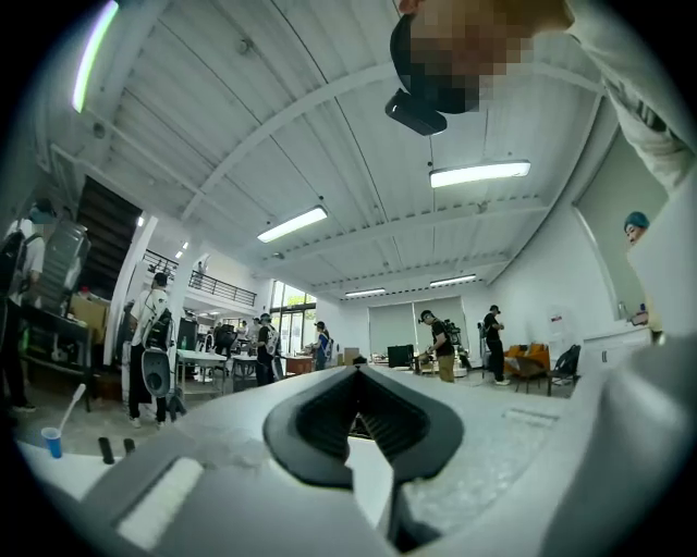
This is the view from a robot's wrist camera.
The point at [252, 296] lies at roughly 4.84 metres from the camera.
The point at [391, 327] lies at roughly 4.57 metres from the camera.
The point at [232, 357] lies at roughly 2.49 metres from the camera.
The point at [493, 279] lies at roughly 3.76 metres from the camera.
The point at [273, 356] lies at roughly 2.53 metres from the camera.
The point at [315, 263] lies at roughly 3.60 metres from the camera.
